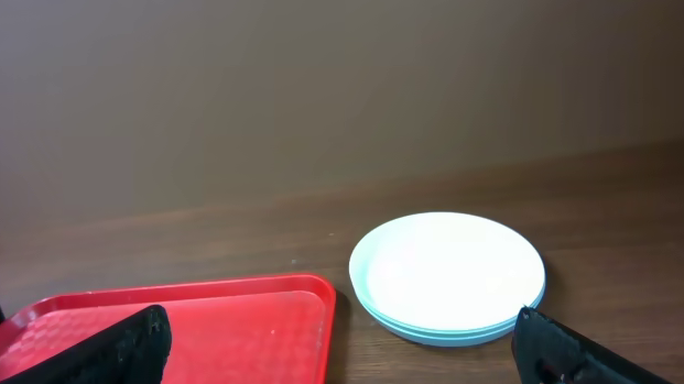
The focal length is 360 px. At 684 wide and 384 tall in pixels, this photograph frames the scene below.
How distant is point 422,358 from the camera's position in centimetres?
29.1

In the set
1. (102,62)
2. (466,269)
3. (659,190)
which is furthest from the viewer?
(102,62)

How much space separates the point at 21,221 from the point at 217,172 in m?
0.446

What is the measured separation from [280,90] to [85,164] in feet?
1.310

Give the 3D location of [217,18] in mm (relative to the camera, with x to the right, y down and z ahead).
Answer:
(-187, -261, 533)

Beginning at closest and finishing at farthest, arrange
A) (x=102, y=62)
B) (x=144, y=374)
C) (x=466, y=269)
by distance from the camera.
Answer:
(x=144, y=374) < (x=466, y=269) < (x=102, y=62)

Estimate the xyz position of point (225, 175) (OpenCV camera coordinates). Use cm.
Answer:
(-20.9, -3.0, 64.1)

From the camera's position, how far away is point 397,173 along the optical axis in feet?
2.029

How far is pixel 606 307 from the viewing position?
301 mm

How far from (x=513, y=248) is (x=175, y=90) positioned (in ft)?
1.798

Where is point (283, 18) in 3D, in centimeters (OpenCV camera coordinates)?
(-8.7, -25.8, 52.8)

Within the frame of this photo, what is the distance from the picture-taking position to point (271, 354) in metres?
0.320

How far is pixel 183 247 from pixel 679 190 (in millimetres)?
666

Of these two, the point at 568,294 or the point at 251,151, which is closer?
the point at 568,294

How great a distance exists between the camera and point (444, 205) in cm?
50.6

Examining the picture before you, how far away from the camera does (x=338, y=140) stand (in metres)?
0.601

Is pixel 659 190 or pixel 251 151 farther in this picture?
pixel 251 151

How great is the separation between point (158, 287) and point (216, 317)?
0.097m

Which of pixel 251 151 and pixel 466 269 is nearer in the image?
pixel 466 269

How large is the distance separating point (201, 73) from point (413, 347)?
507 mm

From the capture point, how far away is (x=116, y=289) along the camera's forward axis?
1.414 ft

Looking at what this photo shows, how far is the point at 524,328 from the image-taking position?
0.089m

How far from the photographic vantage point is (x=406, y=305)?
0.338m
